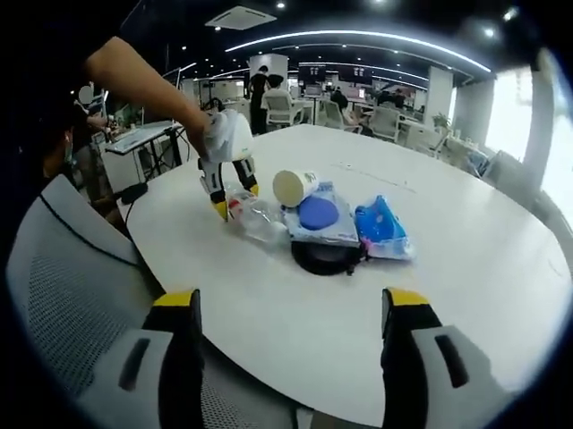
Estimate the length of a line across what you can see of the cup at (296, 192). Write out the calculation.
Real span ~ 6.5 cm
Endpoints: (296, 171), (296, 206)
Span in the image = 206 - 171 = 35 px
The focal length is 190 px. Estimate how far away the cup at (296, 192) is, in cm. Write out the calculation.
Distance from the camera = focal length * real span / span in the image = 190 * 6.5 / 35 = 35.3 cm
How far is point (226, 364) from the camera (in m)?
0.15
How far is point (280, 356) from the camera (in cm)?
16.4
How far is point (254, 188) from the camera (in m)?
0.37
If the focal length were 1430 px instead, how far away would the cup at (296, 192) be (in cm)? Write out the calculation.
Distance from the camera = focal length * real span / span in the image = 1430 * 6.5 / 35 = 265.6 cm
